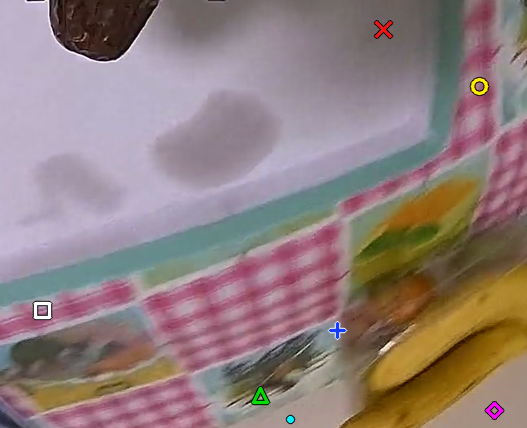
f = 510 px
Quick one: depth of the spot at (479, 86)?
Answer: 28.2 cm
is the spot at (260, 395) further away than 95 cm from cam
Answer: no
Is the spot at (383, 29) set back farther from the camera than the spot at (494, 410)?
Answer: no
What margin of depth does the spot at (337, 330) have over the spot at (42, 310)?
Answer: 14.8 cm
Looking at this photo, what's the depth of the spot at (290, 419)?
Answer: 46.0 cm
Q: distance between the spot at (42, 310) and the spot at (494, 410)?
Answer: 42.1 cm
